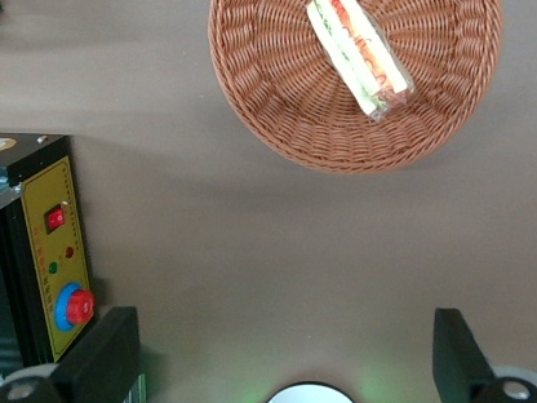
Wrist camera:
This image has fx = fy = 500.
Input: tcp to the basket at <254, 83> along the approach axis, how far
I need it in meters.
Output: Approx. 0.410m.
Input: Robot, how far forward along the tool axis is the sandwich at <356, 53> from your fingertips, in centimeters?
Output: Approx. 32.8cm.
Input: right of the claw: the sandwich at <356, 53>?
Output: Yes.
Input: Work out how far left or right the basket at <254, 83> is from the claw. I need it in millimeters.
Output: Left 66mm.
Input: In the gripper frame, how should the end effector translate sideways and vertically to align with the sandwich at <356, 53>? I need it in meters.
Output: Right 0.042m / up 0.095m.
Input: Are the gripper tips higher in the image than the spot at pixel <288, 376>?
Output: Yes.
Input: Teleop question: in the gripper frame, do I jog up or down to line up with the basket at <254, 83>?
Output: Up.
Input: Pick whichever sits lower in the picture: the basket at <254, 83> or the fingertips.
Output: The fingertips.
